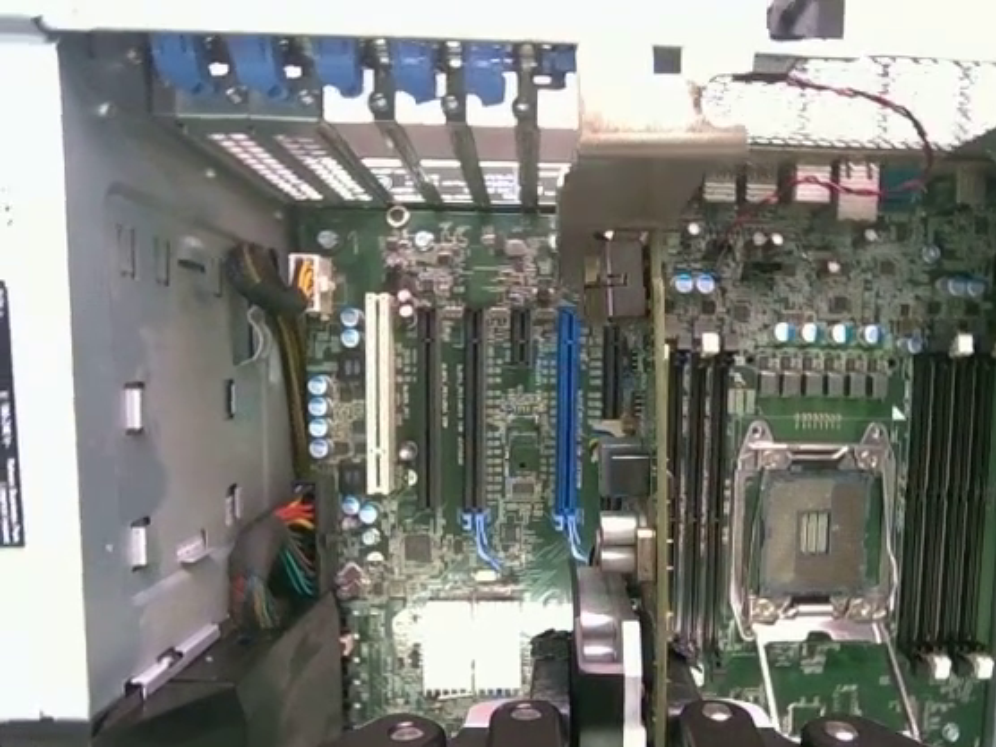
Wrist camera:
The CPU socket seen at column 814, row 565 has a width of 74 mm.
